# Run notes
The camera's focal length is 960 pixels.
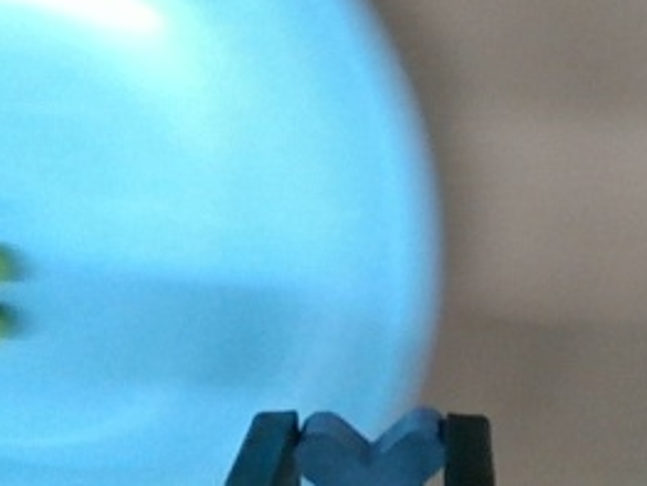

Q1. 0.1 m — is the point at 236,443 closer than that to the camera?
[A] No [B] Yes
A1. [A] No

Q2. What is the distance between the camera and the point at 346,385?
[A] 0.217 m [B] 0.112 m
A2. [A] 0.217 m

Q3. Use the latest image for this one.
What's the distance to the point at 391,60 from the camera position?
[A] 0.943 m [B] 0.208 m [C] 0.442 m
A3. [B] 0.208 m

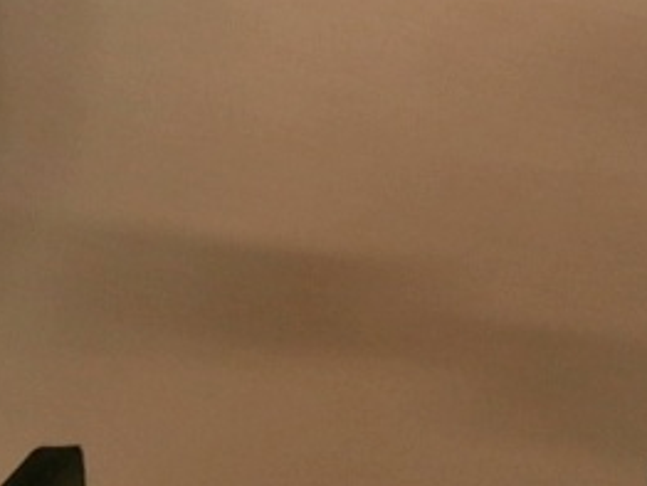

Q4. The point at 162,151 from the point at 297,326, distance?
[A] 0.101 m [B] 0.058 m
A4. [B] 0.058 m

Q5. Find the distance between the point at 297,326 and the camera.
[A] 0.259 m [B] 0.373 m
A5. [A] 0.259 m

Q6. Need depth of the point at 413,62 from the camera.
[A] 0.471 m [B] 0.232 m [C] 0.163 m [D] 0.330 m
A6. [B] 0.232 m

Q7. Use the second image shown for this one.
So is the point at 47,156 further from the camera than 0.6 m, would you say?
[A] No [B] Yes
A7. [A] No

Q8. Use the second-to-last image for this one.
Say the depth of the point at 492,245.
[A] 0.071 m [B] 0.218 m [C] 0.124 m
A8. [B] 0.218 m

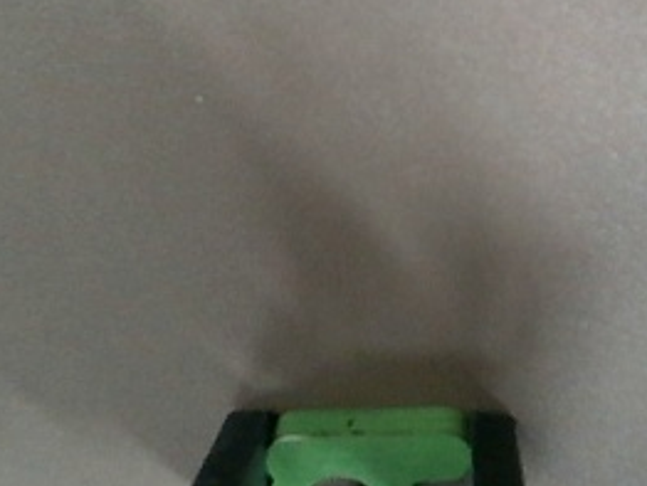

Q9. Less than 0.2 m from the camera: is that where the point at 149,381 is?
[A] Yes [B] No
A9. [A] Yes

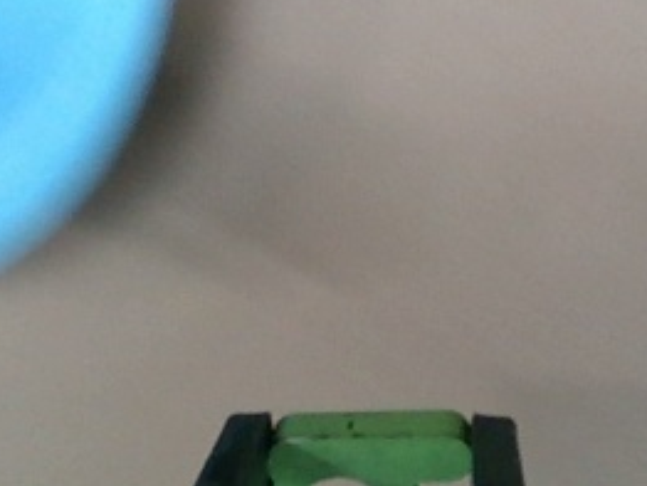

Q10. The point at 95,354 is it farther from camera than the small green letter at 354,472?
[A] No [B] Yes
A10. [B] Yes

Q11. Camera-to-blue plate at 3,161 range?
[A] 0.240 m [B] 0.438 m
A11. [A] 0.240 m

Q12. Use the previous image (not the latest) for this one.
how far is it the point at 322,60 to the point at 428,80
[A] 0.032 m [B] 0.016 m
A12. [B] 0.016 m

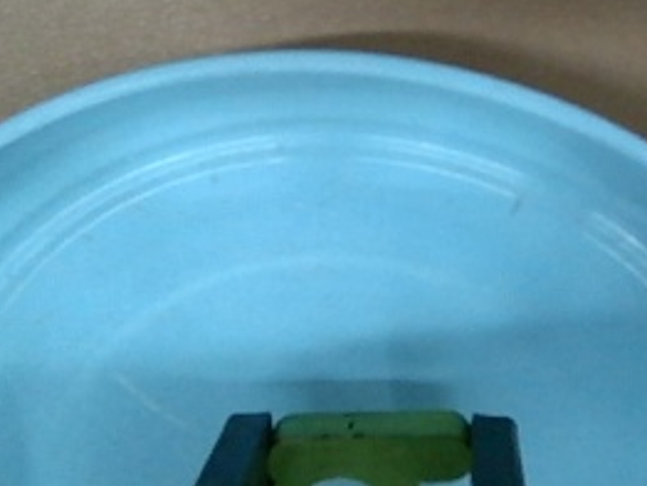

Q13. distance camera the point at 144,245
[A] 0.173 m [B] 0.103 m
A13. [A] 0.173 m

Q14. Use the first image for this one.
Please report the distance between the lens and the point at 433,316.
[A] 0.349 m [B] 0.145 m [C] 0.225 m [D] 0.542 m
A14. [C] 0.225 m

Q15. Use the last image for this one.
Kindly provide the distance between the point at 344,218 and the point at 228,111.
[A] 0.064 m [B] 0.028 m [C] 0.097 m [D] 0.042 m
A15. [B] 0.028 m

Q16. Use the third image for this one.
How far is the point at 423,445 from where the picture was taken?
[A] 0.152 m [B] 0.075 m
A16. [A] 0.152 m

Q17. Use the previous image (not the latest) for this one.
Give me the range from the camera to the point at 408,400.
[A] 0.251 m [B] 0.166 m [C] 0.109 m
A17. [A] 0.251 m

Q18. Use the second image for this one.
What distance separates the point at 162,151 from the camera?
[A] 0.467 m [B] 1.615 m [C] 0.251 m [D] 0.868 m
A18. [C] 0.251 m

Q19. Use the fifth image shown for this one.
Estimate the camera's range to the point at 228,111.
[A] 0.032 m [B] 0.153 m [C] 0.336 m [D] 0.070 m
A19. [B] 0.153 m

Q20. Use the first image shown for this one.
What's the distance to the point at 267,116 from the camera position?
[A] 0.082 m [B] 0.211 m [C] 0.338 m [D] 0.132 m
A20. [B] 0.211 m

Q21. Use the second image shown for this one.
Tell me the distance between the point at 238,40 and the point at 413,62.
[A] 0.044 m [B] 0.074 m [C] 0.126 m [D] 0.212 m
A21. [A] 0.044 m

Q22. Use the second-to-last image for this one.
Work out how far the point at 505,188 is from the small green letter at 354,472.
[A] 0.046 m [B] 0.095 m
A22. [B] 0.095 m

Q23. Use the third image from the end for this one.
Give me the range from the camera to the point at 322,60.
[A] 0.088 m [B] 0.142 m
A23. [B] 0.142 m

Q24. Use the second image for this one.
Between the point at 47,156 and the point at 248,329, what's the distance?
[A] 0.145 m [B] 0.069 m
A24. [B] 0.069 m

